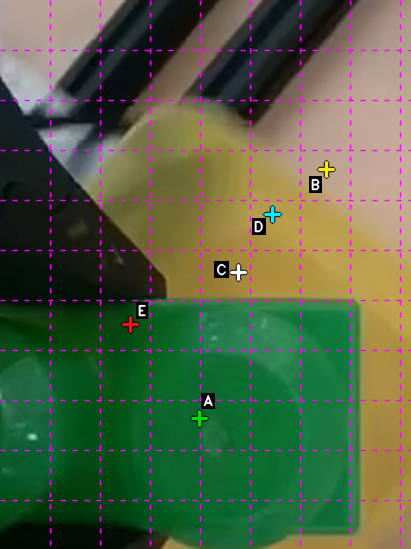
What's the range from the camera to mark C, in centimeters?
18.7 cm

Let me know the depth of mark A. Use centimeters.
7.6 cm

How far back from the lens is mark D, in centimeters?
18.8 cm

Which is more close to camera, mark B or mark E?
mark E

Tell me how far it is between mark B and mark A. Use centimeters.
18.4 cm

